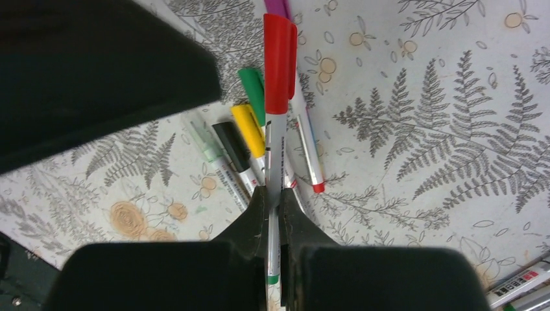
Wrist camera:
Query: Estimate depth: the surface at <521, 265>. Use centimeters. Leave out the unit.
Result: 19.9
Query: Is the surface at <49, 244> more than 70 cm from where the picture was taken?
Result: no
Query: If you measured from the camera, would the surface at <329, 17> or the surface at <206, 86> be closer?
Result: surface at <206, 86>
